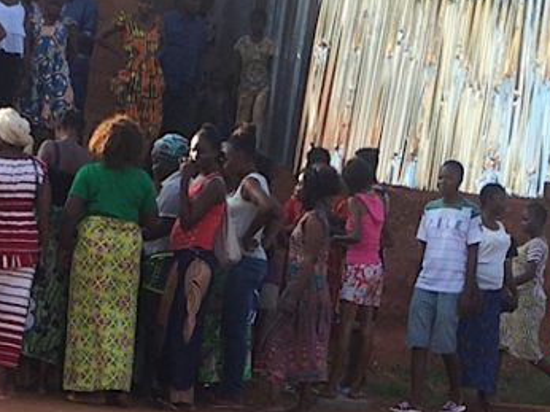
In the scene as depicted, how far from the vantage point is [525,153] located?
1589 cm

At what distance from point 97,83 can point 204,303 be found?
5862 millimetres

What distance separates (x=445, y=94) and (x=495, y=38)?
662 mm

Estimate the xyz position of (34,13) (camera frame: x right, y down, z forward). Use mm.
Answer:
(-1973, -1577, 14248)

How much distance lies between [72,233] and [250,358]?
1.72m

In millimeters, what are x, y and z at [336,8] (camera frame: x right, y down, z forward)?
(544, -1759, 15682)

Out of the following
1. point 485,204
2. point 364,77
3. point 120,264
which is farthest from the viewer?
point 364,77

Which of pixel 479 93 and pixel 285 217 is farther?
pixel 479 93

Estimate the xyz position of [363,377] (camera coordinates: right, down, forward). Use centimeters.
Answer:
(64, 124, 1262)

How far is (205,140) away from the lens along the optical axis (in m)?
10.6

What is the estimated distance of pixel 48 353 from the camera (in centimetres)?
1060

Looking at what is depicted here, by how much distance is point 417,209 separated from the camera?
16.1 metres

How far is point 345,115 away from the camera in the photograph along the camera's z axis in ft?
51.4

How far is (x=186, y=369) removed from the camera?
1078 cm

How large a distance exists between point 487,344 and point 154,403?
278 centimetres

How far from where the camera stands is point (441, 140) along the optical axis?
51.7 feet

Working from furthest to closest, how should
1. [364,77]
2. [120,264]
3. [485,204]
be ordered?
[364,77] → [485,204] → [120,264]

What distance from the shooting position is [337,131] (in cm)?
1568

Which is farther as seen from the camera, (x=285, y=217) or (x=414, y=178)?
(x=414, y=178)

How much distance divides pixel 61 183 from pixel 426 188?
5.79 meters

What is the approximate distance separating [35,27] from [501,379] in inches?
191

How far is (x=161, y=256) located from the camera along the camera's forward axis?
1078cm

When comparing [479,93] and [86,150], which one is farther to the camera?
[479,93]
